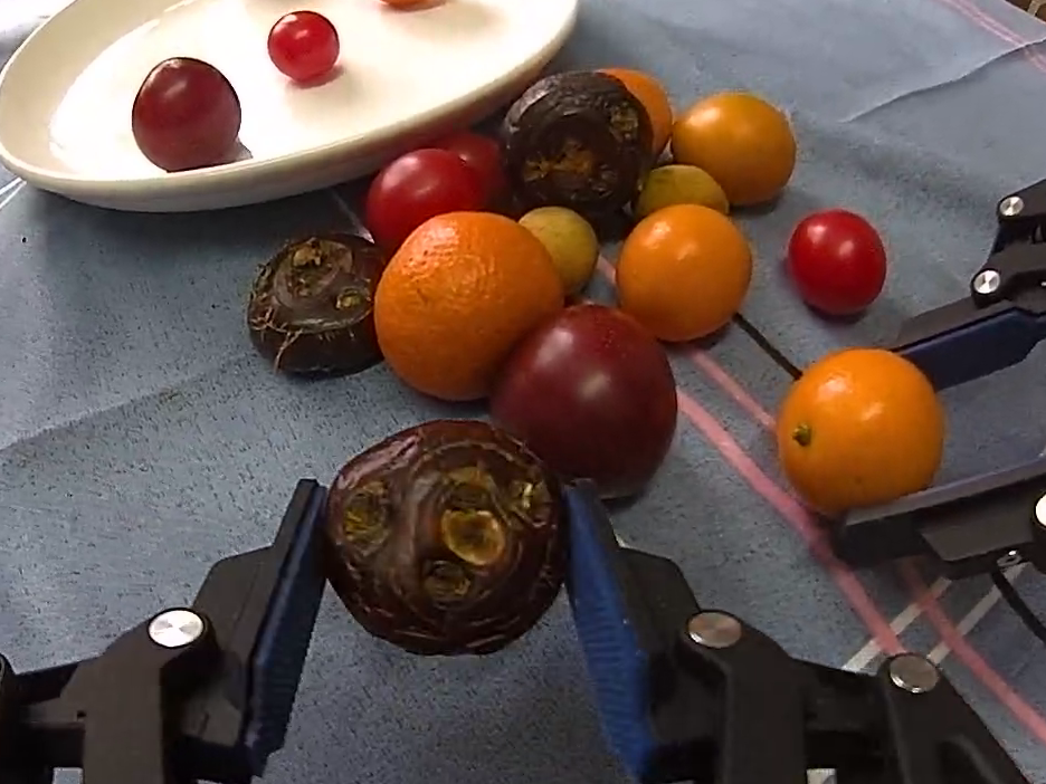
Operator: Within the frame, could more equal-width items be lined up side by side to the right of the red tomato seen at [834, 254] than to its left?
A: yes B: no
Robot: B: no
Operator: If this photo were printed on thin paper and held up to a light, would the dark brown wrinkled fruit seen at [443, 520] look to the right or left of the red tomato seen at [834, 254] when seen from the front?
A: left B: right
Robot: A: left
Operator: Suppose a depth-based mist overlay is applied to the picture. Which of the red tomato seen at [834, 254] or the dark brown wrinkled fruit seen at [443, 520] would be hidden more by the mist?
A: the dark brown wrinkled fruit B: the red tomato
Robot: B: the red tomato
